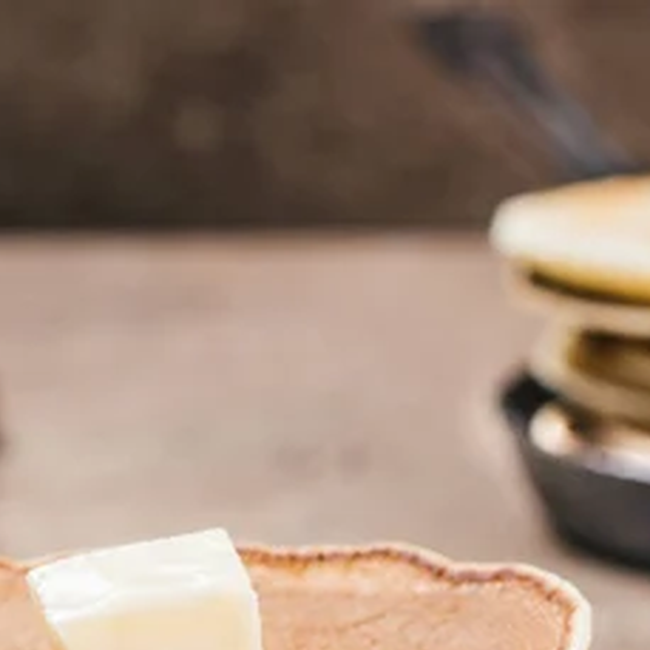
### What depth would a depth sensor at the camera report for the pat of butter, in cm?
Approximately 50.3 centimetres.

